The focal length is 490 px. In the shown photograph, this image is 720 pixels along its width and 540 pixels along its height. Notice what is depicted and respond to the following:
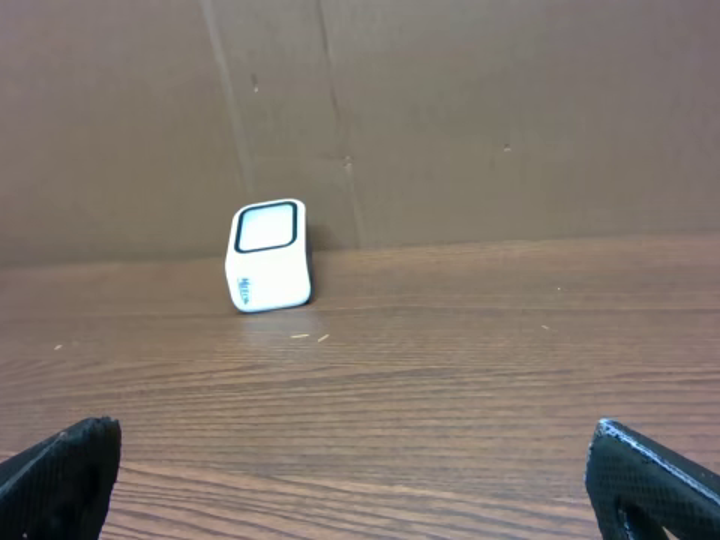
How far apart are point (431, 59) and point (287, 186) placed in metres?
0.244

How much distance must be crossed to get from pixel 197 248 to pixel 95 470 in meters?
0.684

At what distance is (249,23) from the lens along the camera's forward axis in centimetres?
56.9

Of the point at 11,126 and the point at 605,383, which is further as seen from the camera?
the point at 11,126

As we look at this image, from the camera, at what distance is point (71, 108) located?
683mm

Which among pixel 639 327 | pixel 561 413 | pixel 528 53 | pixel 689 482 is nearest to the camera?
pixel 689 482

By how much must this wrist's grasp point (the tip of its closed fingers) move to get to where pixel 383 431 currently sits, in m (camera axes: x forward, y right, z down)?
(0.257, 0.019, 0.082)

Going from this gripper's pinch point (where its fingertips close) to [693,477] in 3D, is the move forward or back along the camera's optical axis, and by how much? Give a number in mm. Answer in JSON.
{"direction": "back", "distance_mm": 25}

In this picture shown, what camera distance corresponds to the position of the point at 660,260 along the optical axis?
0.510 m

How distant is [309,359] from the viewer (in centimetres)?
44.5

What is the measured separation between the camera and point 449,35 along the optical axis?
525 mm

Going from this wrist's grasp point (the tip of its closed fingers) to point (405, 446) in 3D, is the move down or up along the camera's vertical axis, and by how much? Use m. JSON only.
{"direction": "down", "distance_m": 0.087}

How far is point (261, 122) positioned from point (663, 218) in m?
0.495

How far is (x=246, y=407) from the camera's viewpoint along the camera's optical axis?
397 millimetres

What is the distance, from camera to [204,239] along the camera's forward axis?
727 millimetres

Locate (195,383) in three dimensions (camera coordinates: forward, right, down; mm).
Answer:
(438, -149, 103)

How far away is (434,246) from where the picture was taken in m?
0.630

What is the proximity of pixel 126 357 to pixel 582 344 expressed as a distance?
0.437 m

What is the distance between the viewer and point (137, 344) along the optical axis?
1.704ft

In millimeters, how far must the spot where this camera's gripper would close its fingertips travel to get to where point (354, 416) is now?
285

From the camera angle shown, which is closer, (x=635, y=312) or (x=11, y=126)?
(x=635, y=312)

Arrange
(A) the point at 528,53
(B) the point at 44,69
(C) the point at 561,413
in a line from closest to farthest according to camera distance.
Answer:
1. (C) the point at 561,413
2. (A) the point at 528,53
3. (B) the point at 44,69

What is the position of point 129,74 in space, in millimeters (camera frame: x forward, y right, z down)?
(636, -307, -260)

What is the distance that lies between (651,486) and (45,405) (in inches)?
19.89

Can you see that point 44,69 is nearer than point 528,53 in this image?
No

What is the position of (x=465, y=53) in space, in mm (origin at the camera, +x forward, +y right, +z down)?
(530, 115, -236)

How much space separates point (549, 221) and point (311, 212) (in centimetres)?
30.5
